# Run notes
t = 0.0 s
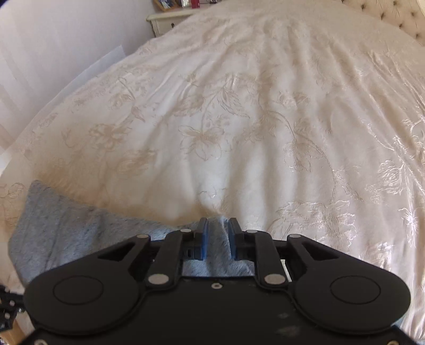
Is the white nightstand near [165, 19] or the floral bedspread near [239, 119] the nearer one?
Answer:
the floral bedspread
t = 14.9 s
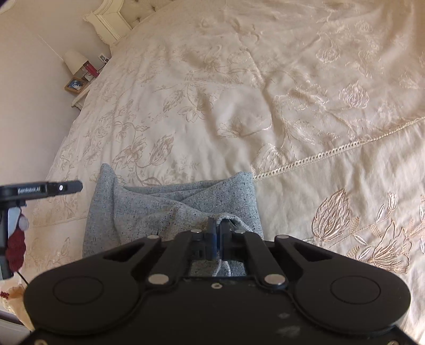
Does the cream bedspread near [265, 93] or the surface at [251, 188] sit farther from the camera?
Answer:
the cream bedspread near [265, 93]
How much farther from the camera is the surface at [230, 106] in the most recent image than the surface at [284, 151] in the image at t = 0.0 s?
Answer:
72 millimetres
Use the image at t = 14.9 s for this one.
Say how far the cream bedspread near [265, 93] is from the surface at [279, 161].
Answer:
135 millimetres
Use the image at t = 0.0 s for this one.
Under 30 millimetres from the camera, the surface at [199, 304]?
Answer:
nope
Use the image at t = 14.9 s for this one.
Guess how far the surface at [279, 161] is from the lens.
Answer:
234 millimetres
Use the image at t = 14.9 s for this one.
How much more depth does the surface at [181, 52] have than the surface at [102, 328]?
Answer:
506 millimetres
